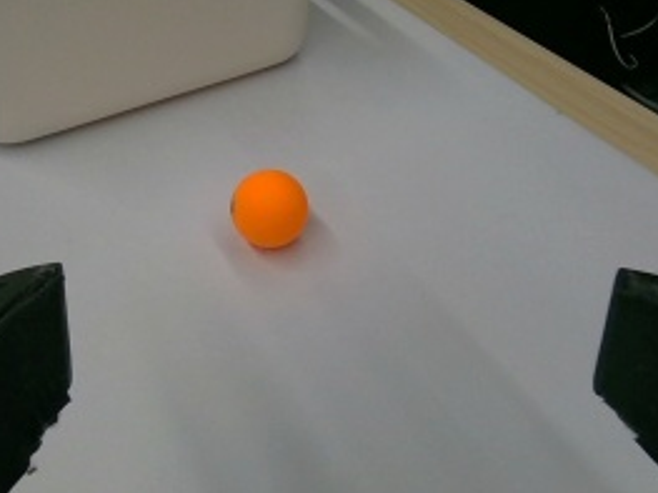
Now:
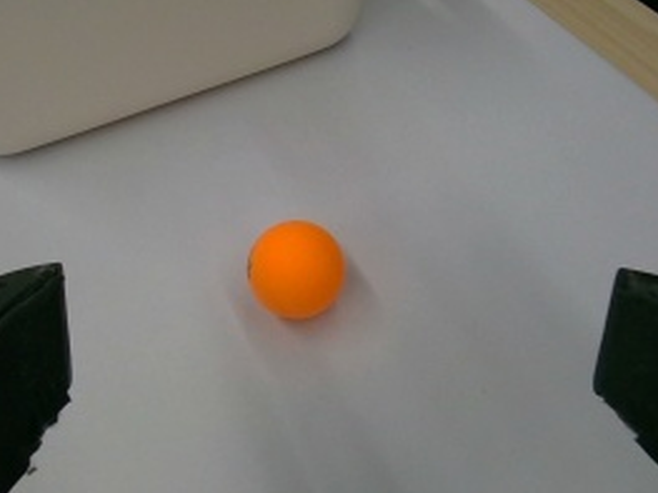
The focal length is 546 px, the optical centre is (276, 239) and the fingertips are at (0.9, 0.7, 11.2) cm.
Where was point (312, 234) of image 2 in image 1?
[283, 178]
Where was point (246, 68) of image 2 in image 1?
[218, 76]
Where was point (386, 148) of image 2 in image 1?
[334, 135]
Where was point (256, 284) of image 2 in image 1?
[238, 218]
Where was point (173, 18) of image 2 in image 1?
[162, 26]
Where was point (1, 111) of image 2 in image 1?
[16, 99]
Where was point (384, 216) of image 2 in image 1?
[336, 181]
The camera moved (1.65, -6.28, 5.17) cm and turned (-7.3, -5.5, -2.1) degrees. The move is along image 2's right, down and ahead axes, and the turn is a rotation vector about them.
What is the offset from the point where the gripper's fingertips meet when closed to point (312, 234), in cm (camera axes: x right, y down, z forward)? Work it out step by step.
Match in image 1: (283, 178)
Lens distortion: small
With the camera's turn undone = (283, 178) rotated by (7.3, 5.5, 2.1) degrees = (340, 107)
Disparity in y = 107 - 234 = -127 px
Pixels from centre = 107 - 239 = -132 px
Depth = (focal length × move down - pixels from centre × move ahead) / disparity = (546 × (-6.28) - (-132) × 5.17) / (-127) = (-3428.88 - (-682.44)) / (-127) = -2746.44 / (-127) = 21.6 cm
Right of the camera = (x - centre x) × depth / focal length = (312 - 276) × 21.6 / 546 = 1.4 cm
Down from the camera = (y - centre y) × depth / focal length = (234 - 239) × 21.6 / 546 = -0.2 cm
Offset = (right, down, depth) - fingertips = (1.4, -0.2, 21.6) - (0.9, 0.7, 11.2) = (0.5, -0.9, 10.4) cm
Would the fingertips close on that exact spot? no
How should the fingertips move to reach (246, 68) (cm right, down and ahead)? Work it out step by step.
Match in image 1: (218, 76)
Lens distortion: small
With the camera's turn undone = (218, 76) rotated by (7.3, 5.5, 2.1) degrees = (277, -3)
Disparity in y = -3 - 68 = -71 px
Pixels from centre = -3 - 239 = -242 px
Depth = (focal length × move down - pixels from centre × move ahead) / disparity = (546 × (-6.28) - (-242) × 5.17) / (-71) = (-3428.88 - (-1251.14)) / (-71) = -2177.74 / (-71) = 30.7 cm
Right of the camera = (x - centre x) × depth / focal length = (246 - 276) × 30.7 / 546 = -1.7 cm
Down from the camera = (y - centre y) × depth / focal length = (68 - 239) × 30.7 / 546 = -9.6 cm
Offset = (right, down, depth) - fingertips = (-1.7, -9.6, 30.7) - (0.9, 0.7, 11.2) = (-2.6, -10.3, 19.5) cm
Would the fingertips close on that exact spot? no
